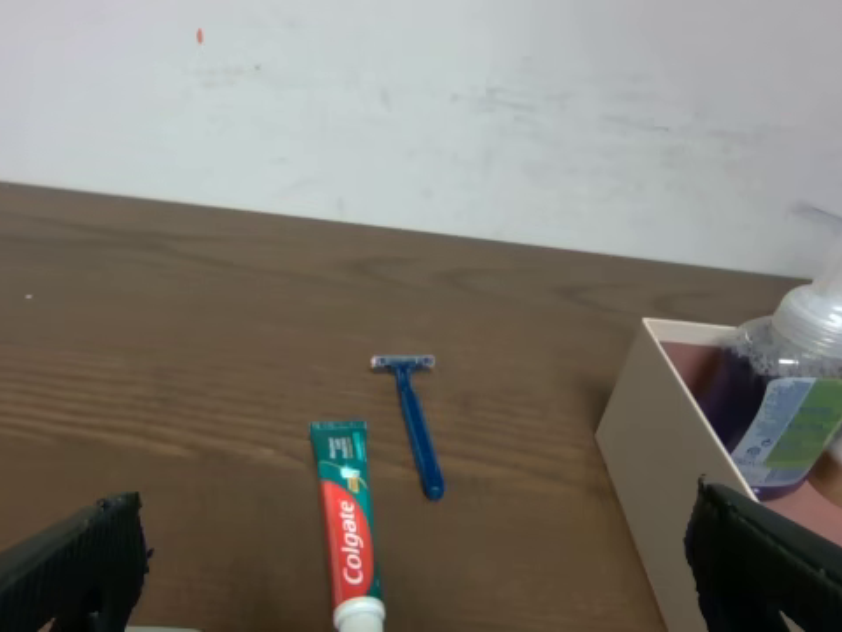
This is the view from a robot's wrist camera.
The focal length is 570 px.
gripper tip distance to the toothpaste near 337,436 (inches) = 9
